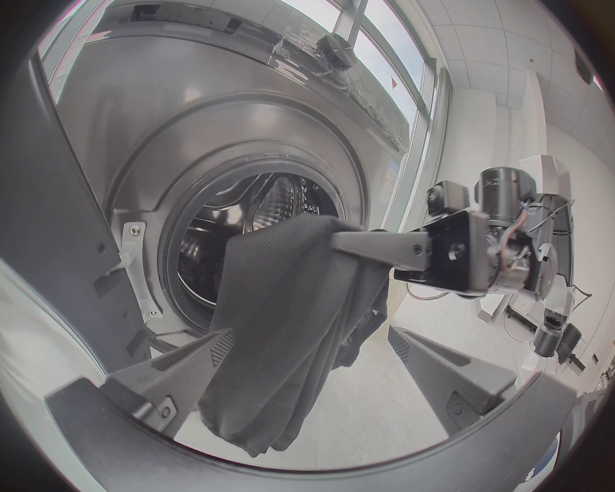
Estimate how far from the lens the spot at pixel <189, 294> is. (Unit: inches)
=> Around 9.4 in
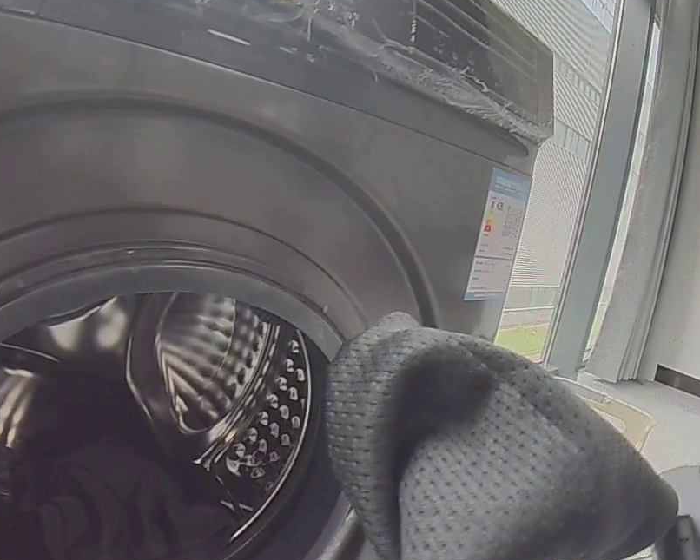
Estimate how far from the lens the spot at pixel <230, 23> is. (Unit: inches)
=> Around 7.4 in
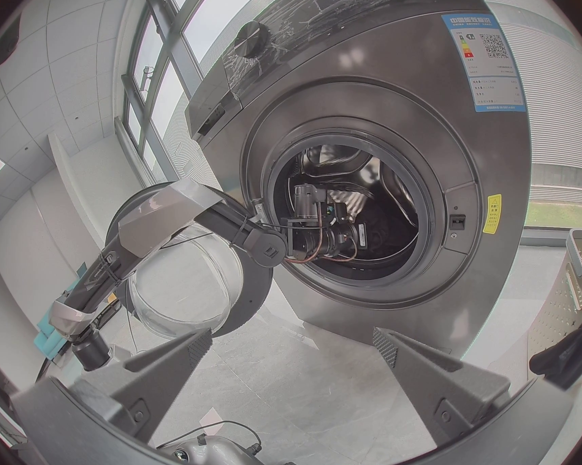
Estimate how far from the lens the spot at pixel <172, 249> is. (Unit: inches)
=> Around 14.0 in
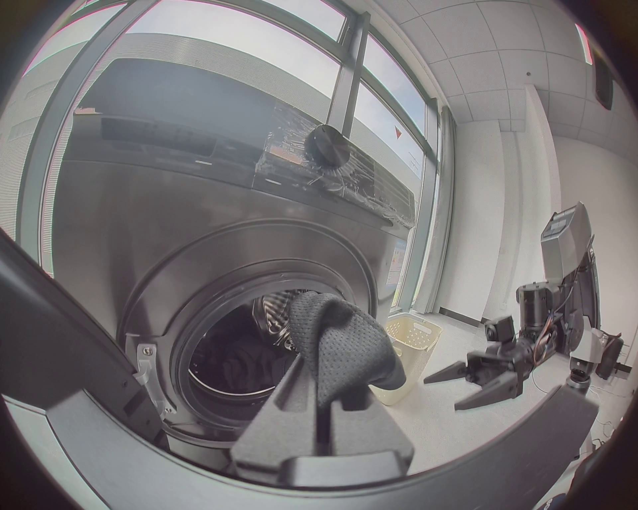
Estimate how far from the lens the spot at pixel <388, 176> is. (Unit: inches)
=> Around 12.3 in
